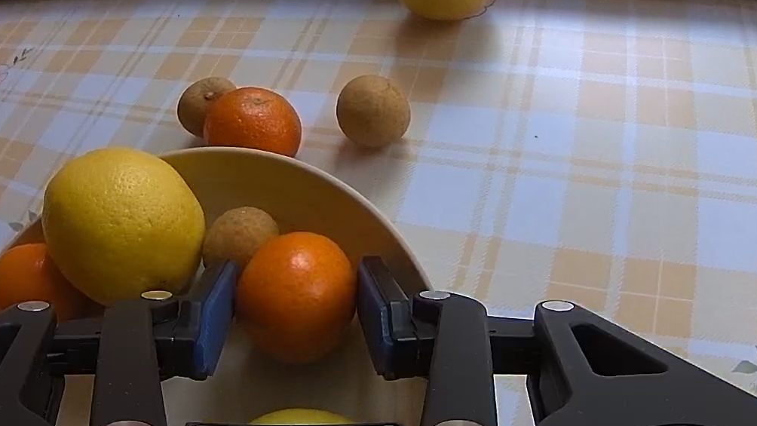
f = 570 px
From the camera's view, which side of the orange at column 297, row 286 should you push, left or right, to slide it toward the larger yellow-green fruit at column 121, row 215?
right
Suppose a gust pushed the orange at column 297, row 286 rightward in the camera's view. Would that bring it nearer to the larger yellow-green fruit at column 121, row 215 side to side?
no
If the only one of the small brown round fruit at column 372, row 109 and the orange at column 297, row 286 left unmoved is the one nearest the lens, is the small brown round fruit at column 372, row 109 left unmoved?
no
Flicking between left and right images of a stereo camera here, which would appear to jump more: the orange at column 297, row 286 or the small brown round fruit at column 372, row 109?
the orange
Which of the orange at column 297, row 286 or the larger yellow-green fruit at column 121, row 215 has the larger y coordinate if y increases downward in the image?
the orange
